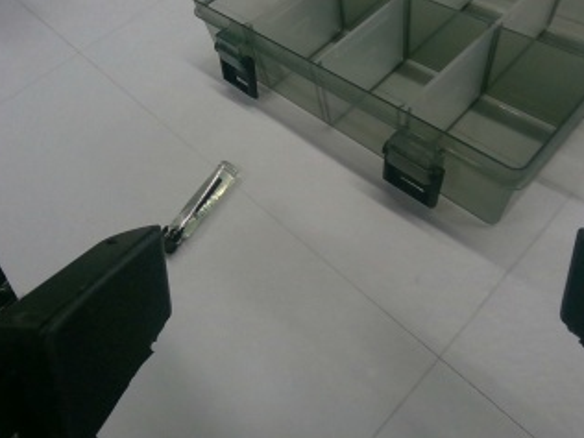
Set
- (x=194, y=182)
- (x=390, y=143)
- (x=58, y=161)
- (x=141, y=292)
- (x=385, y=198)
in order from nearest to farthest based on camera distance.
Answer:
(x=141, y=292), (x=390, y=143), (x=385, y=198), (x=194, y=182), (x=58, y=161)

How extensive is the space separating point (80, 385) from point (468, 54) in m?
0.170

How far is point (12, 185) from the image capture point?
0.779ft

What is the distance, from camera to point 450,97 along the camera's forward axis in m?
0.170

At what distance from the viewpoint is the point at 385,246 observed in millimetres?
170

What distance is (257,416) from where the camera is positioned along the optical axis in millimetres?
148

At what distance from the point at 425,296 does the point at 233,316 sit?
0.259 feet

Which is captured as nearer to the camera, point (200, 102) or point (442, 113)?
point (442, 113)

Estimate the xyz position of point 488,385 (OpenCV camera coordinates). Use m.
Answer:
(0.069, 0.059, 0.135)

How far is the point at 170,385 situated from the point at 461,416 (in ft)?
0.357

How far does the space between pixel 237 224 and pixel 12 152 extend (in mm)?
158

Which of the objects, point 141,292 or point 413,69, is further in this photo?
point 413,69

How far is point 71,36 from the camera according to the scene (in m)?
0.306

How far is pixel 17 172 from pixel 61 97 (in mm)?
60

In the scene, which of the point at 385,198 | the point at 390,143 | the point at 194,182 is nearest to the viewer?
the point at 390,143

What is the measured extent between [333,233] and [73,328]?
0.418ft

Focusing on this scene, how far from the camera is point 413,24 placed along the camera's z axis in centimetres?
19.9

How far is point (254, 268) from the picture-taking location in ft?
0.585

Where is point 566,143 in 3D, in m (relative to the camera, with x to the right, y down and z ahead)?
(0.127, -0.035, 0.174)

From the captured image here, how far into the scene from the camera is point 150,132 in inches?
9.32

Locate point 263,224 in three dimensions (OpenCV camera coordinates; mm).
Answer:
(-13, 3, 189)

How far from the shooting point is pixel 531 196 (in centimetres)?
16.6

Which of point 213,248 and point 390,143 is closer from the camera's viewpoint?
point 390,143
